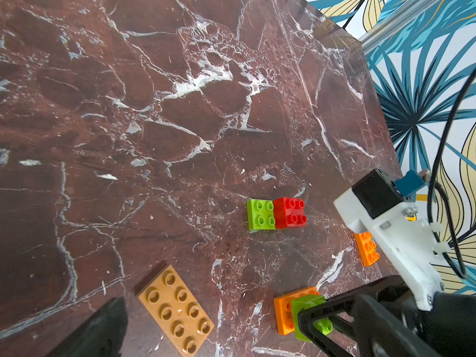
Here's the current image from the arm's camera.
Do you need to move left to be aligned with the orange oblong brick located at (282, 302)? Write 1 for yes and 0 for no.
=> 0
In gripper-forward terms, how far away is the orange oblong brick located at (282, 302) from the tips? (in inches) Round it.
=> Approximately 4in.
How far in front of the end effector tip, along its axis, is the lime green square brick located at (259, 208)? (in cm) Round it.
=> Approximately 16cm.
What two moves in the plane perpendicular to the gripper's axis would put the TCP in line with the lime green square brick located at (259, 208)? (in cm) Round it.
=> Right: 2cm; down: 6cm.
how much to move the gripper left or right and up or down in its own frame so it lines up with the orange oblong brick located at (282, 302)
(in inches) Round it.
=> Right: 2in; down: 6in.
